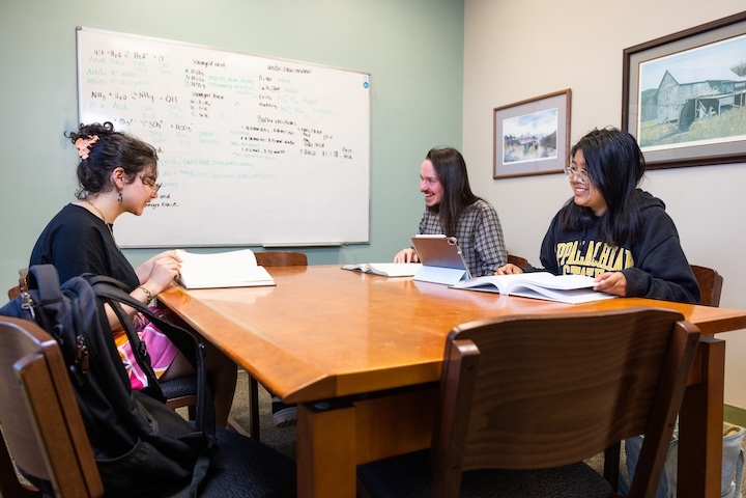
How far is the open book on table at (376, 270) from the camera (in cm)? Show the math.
Edge pixels: (341, 269), (419, 269)
Physical size: about 29.4 cm
Apparent size = 419 - 341 = 78 px
Focal length: about 500 px
Depth = focal length * physical size / apparent size = 500 * 29.4 / 78 = 188.5 cm
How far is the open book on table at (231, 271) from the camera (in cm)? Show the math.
Edge pixels: (178, 278), (273, 278)
Physical size: about 30.9 cm
Apparent size = 273 - 178 = 95 px
Depth = focal length * physical size / apparent size = 500 * 30.9 / 95 = 162.6 cm
